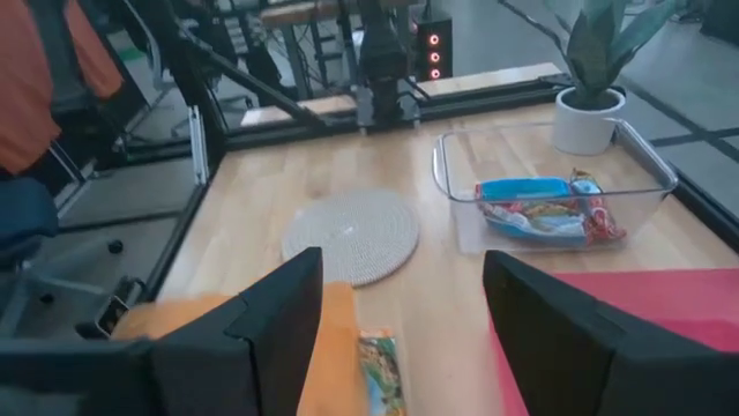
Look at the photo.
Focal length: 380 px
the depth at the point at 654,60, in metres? 2.39 m
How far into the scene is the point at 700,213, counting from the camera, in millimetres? 456 mm
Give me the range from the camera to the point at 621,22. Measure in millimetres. 497 mm
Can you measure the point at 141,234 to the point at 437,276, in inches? 76 in
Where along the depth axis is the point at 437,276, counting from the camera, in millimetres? 453 mm
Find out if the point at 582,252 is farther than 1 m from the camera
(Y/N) N
